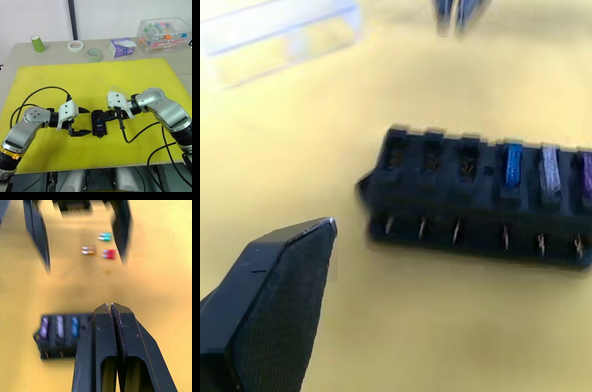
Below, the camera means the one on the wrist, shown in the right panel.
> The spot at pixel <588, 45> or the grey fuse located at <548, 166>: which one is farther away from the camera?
the spot at pixel <588, 45>
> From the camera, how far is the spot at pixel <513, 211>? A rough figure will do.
141 millimeters
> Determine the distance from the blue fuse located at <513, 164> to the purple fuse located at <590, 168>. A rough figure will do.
29 millimeters
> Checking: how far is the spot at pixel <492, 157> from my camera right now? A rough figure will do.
154 millimeters
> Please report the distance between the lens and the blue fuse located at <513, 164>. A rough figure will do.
147 millimeters
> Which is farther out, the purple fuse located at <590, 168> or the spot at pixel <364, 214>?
the spot at pixel <364, 214>
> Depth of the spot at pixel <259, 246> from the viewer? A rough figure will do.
76 millimeters
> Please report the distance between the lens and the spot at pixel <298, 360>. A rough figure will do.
78 millimeters
